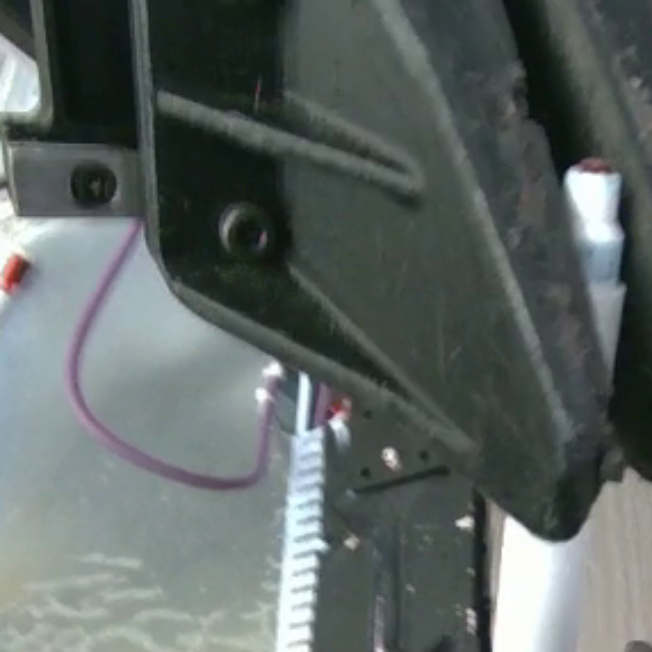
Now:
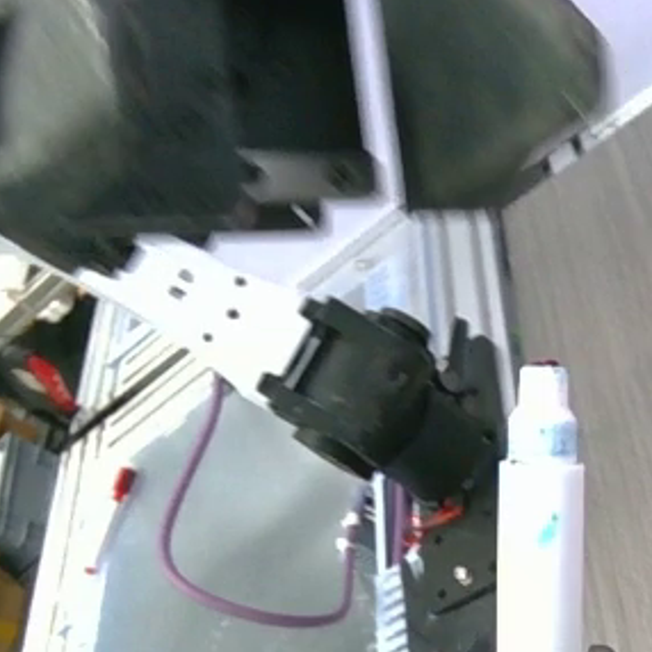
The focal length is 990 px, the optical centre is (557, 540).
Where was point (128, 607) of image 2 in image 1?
[8, 413]
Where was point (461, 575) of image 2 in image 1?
[389, 457]
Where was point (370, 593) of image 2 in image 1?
[285, 454]
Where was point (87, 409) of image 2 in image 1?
out of view
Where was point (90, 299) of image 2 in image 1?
out of view
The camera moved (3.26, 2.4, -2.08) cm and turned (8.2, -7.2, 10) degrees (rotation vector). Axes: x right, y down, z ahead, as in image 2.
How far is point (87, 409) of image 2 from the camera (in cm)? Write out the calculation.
In image 1: out of view, so can't triangulate
Depth ≈ 109.4 cm
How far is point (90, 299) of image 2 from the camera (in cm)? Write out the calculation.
In image 1: out of view, so can't triangulate
Depth ≈ 129.9 cm
